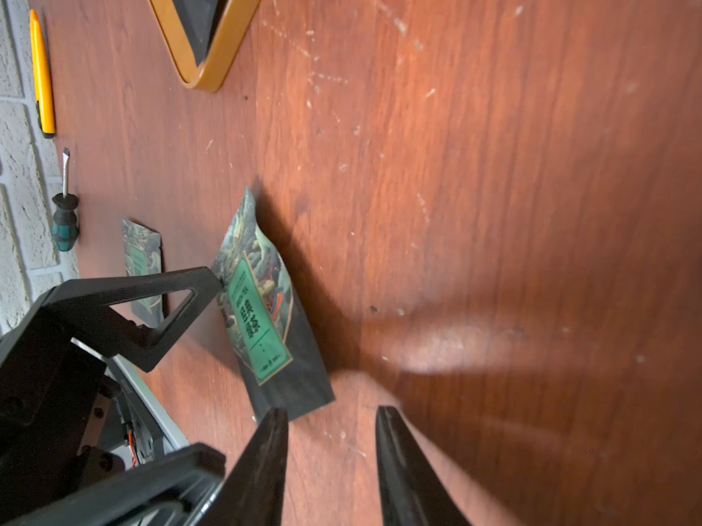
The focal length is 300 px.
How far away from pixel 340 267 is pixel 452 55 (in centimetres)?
6.7

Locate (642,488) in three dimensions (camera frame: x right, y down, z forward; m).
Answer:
(0.062, 0.045, 0.068)

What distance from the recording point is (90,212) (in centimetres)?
34.5

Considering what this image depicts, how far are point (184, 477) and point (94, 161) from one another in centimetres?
34.2

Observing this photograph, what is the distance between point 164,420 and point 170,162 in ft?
0.772

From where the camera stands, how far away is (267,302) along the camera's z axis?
0.417 feet

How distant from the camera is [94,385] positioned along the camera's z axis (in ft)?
0.522

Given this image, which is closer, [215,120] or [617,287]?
[617,287]

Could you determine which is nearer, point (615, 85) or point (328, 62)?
point (615, 85)

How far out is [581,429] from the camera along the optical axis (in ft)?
0.237

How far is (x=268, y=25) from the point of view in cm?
10.8

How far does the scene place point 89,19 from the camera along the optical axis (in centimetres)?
23.2

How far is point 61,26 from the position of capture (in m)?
0.292

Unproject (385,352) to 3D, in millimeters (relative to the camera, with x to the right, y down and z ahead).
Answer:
(11, 28, 102)

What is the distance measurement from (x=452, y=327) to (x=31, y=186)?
0.707 metres

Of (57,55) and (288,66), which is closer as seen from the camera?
(288,66)

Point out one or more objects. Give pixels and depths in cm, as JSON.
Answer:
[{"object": "screwdriver", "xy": [63, 218], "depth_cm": 38.3}]

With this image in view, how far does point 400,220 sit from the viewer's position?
0.090 m
